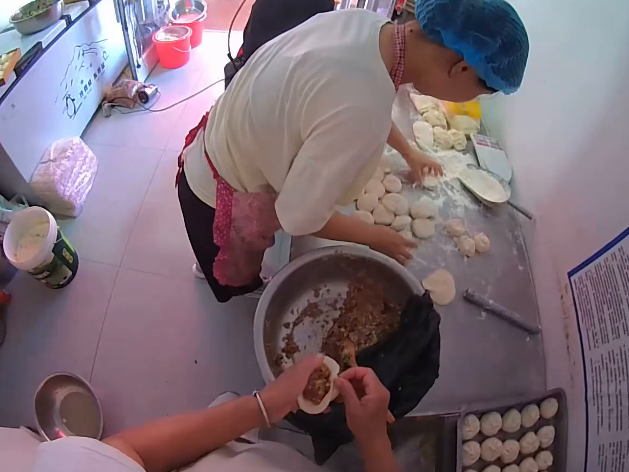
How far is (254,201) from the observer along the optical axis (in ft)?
2.26

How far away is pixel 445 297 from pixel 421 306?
19.8 cm

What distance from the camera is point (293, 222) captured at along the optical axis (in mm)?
627

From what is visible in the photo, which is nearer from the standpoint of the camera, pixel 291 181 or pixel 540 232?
pixel 291 181

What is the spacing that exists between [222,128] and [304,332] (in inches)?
18.83

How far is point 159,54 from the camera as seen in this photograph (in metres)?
2.05

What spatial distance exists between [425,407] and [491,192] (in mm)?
708

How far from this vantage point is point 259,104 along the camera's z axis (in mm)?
530

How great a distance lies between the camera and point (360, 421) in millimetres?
427

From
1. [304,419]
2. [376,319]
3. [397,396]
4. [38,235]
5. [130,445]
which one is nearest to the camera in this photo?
[130,445]

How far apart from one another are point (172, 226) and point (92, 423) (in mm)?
1073

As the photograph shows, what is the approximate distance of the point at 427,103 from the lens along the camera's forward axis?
123.1cm

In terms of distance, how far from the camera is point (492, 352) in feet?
2.64

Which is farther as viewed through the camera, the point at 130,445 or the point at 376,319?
the point at 376,319

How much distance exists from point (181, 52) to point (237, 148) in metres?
2.13

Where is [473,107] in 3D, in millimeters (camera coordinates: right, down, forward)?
(643, -503, 1170)

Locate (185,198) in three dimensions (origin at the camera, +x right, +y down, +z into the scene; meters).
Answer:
(-0.322, -0.094, 0.797)

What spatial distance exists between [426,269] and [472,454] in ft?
1.68

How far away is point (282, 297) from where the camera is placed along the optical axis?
0.69 metres

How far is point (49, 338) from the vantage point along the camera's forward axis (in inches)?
46.98

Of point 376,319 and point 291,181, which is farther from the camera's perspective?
point 376,319

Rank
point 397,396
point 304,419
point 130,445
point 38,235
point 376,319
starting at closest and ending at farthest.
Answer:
point 130,445 → point 304,419 → point 397,396 → point 376,319 → point 38,235

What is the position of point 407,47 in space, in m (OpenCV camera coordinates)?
(0.151, -0.294, 0.457)
